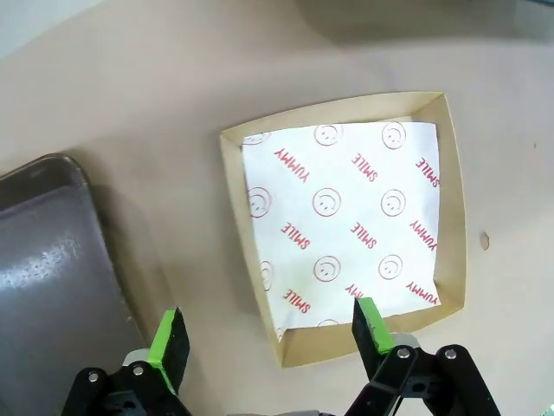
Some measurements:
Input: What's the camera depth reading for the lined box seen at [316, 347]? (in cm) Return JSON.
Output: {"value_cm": 18.7}
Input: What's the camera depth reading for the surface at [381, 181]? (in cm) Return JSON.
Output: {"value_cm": 19.1}
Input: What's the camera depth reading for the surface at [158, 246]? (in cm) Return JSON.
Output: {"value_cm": 19.1}
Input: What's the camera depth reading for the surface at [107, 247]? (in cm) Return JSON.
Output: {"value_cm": 17.2}
